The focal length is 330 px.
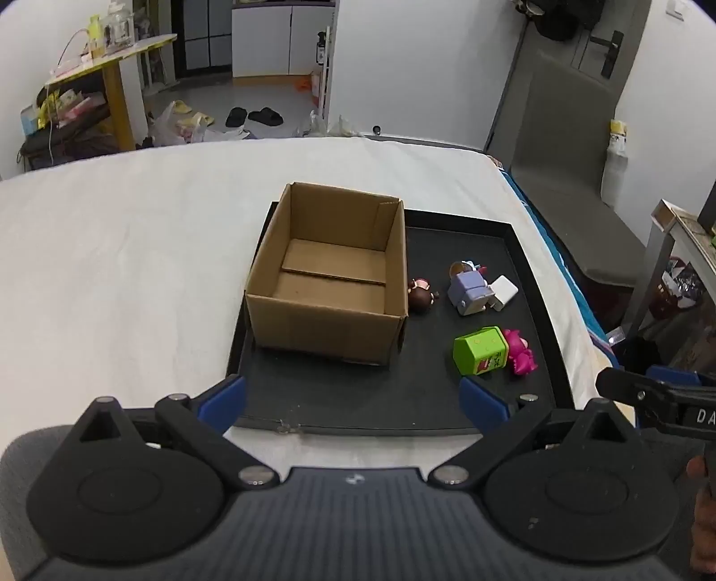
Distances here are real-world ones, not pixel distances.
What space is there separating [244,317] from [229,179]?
36.1 centimetres

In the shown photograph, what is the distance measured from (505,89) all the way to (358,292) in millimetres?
1707

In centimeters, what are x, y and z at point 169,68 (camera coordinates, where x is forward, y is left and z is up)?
(229.8, 174.8, 220.8)

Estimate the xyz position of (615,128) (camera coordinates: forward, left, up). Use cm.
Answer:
(72.8, -85.5, 55.4)

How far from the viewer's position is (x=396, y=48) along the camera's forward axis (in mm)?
1280

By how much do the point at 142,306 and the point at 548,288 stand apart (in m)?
0.632

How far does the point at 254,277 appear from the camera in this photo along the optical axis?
33.3cm

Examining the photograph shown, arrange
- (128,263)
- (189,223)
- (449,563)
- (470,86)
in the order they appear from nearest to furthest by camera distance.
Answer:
(449,563)
(128,263)
(189,223)
(470,86)

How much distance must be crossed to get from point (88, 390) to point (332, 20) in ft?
5.793

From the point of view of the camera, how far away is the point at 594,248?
664 millimetres

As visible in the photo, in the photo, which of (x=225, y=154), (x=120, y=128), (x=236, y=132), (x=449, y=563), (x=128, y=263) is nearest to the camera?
(x=449, y=563)

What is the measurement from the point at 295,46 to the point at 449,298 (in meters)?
2.657

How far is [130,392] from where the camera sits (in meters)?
0.331

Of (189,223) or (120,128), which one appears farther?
(120,128)

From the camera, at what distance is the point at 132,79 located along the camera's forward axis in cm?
128.6

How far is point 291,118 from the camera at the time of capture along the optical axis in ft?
6.128

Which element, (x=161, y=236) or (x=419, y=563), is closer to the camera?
(x=419, y=563)

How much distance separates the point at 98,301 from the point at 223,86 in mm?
2635

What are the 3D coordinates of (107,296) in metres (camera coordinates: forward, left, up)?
(0.412, 0.371, 0.003)

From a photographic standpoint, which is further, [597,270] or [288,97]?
[288,97]

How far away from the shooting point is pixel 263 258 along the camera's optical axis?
358mm

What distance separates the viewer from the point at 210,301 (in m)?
0.427

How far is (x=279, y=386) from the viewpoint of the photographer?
14.29 inches
